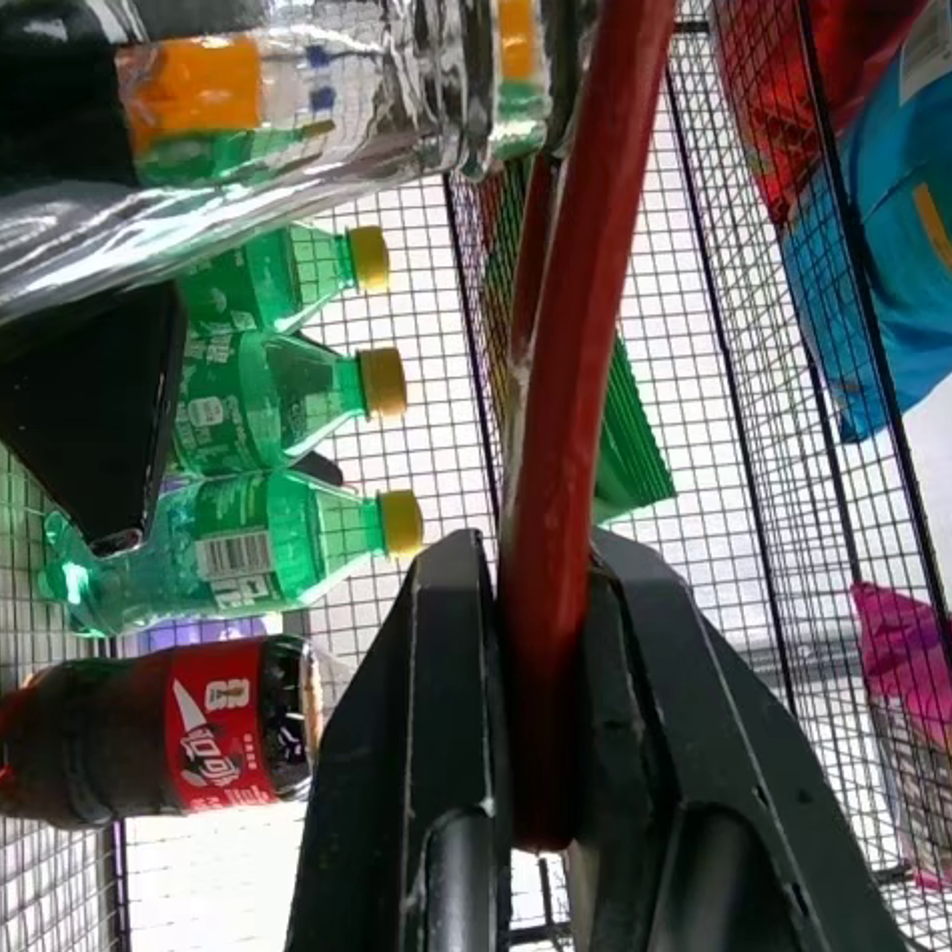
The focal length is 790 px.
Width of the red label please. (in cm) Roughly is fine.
3cm.
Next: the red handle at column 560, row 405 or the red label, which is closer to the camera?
The red handle.
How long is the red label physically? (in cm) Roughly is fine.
5cm.
